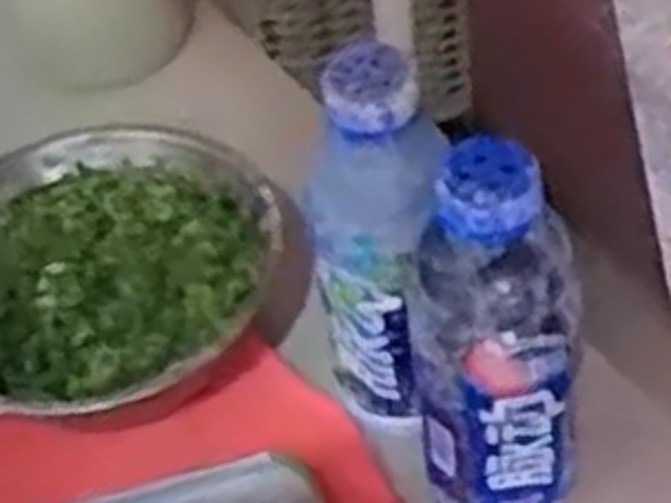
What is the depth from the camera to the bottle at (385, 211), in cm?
67.1
